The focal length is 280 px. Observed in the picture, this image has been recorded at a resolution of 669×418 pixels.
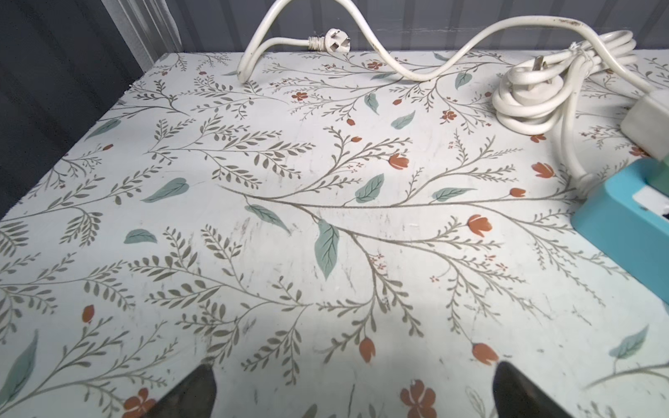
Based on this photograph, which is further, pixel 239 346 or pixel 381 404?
pixel 239 346

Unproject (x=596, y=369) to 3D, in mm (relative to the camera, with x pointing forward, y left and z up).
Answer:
(120, -123, -70)

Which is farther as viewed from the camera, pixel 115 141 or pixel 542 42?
pixel 542 42

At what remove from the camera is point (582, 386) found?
0.12 m

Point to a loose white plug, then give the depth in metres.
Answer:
[330, 44], 0.350 metres

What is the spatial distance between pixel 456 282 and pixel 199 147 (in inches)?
8.80

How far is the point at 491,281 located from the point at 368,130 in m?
0.15

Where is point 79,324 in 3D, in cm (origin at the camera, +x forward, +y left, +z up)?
(16.1, 13.9, -5.9)

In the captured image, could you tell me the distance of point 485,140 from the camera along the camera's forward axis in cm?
22.3

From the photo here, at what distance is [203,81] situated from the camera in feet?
1.04

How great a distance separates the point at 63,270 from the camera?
0.601 ft

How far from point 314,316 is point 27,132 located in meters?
0.31

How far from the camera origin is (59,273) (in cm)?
18.2

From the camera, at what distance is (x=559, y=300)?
140 millimetres

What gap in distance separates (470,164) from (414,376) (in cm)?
14.9

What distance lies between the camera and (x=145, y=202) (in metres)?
0.21

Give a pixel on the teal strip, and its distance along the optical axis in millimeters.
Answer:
(665, 237), 126 millimeters

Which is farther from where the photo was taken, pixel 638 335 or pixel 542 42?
pixel 542 42

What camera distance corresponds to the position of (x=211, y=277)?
0.17m
